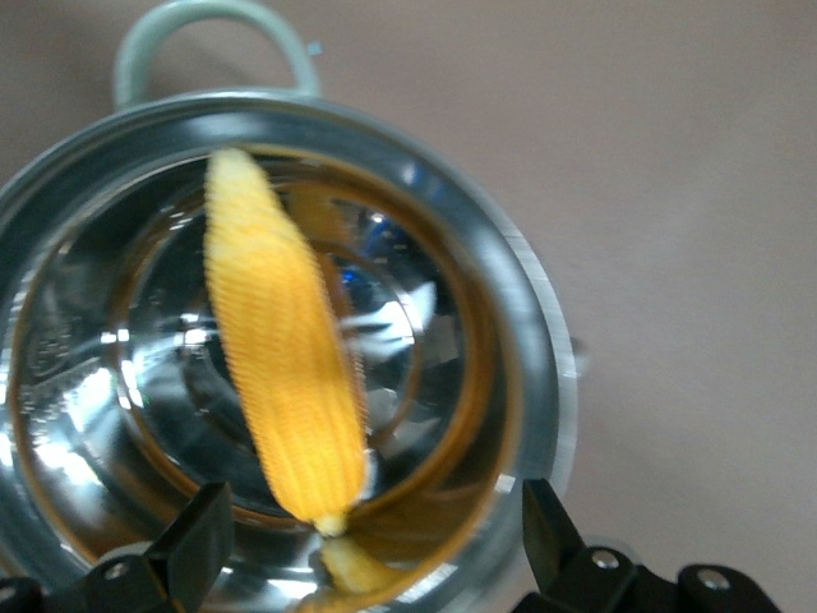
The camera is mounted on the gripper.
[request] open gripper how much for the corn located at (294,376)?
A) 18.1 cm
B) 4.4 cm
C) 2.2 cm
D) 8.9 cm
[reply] B) 4.4 cm
